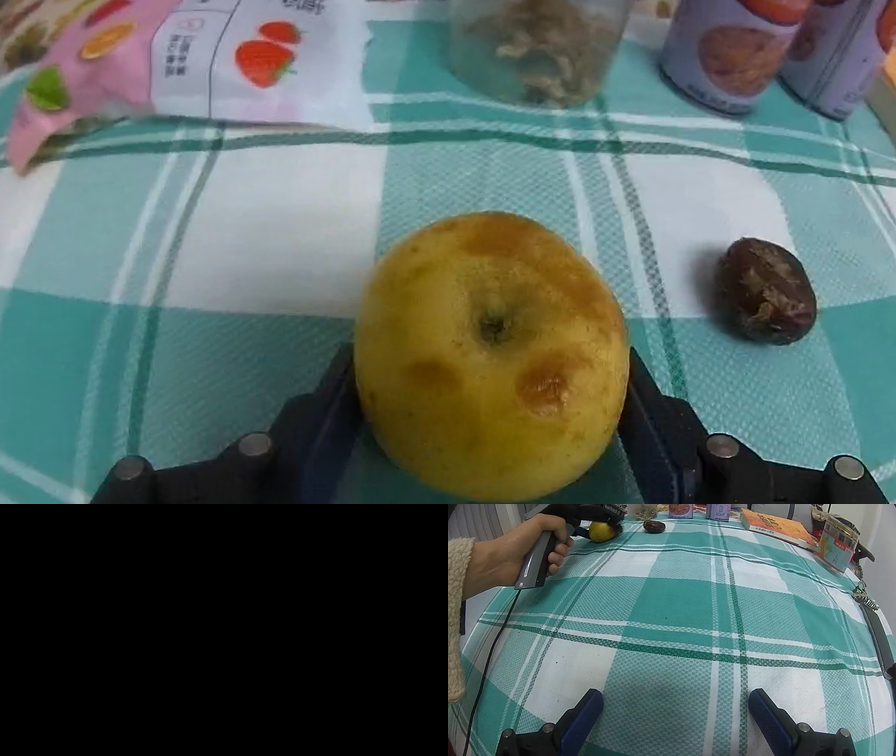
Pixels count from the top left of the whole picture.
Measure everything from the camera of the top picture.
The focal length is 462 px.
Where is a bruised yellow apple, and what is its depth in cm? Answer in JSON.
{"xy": [492, 361], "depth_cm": 8.2}
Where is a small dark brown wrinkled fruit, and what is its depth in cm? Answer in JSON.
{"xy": [766, 300], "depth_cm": 12.6}
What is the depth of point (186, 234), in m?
0.148
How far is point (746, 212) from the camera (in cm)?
17.5
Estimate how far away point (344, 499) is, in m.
0.104
